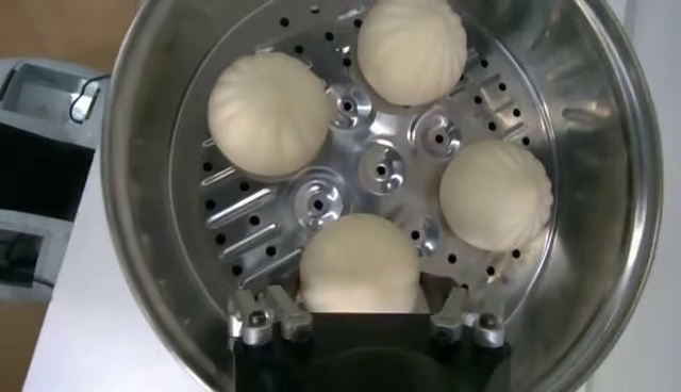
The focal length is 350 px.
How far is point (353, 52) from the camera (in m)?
0.250
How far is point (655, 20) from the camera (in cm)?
43.1
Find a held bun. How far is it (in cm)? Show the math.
Location: (359, 262)
Edges: (300, 263), (418, 263)
Size in pixels = 418 − 300 = 118 px
True size ≈ 7.9 cm
Depth = focal length × true size ÷ size in pixels = 350 × 7.9 ÷ 118 = 23.4 cm
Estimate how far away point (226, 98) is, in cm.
19.2
